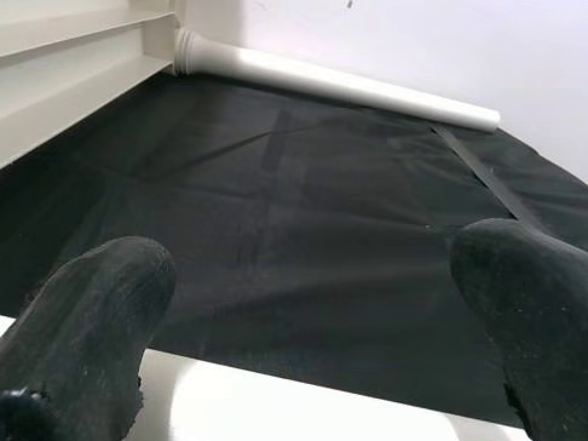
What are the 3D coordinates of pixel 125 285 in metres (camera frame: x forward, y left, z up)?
(0.077, 0.027, -0.010)

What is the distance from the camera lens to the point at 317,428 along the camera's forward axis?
0.107 meters

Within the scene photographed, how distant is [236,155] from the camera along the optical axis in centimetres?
33.7

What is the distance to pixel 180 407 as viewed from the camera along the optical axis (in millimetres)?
103

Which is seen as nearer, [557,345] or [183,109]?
[557,345]

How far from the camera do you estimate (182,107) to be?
414 millimetres

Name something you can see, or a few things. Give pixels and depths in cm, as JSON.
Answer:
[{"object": "white tube", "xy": [284, 423], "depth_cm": 10.6}]

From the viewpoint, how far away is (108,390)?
0.069 meters

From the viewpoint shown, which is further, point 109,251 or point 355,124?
point 355,124

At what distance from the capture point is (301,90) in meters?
0.541

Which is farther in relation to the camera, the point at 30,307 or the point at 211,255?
the point at 211,255

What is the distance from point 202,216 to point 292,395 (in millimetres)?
152

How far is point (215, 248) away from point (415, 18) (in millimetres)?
434

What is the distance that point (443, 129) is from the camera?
1.715 feet

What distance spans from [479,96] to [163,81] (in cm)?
36.1

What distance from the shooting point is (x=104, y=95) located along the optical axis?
1.179ft

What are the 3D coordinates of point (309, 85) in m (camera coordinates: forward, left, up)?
(0.538, -0.016, 0.149)
